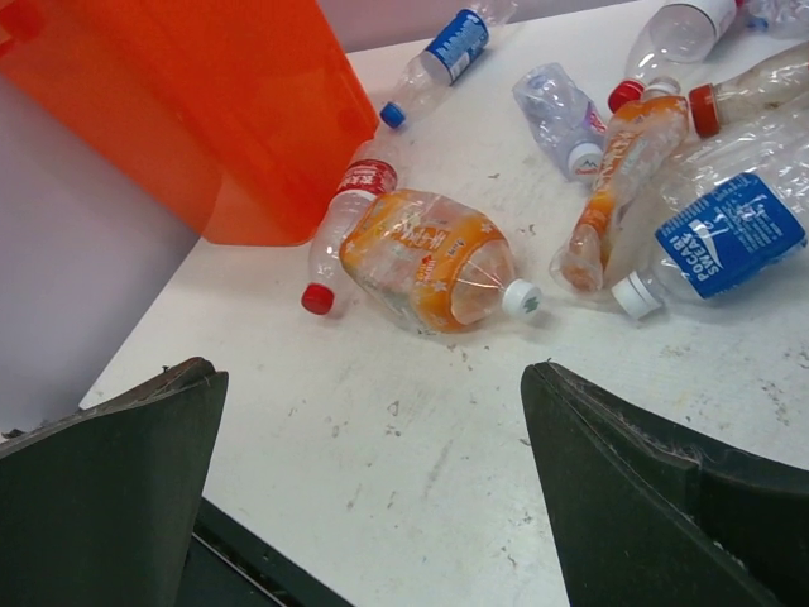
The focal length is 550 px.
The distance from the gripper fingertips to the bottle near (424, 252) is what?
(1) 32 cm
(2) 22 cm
(1) 32 cm
